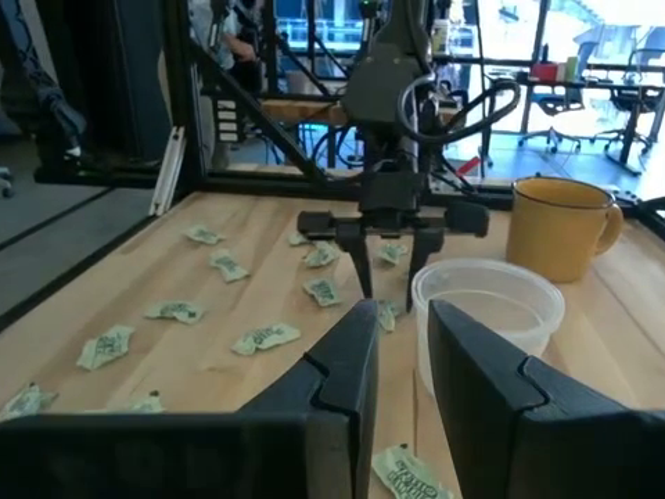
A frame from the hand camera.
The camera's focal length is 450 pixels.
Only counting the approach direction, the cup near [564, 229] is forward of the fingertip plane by 36.1 cm.
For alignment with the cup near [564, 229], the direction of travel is right.
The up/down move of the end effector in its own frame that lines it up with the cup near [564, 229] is 9.7 cm down.
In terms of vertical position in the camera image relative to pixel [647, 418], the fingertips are further up.
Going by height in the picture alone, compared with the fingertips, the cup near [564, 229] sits higher.
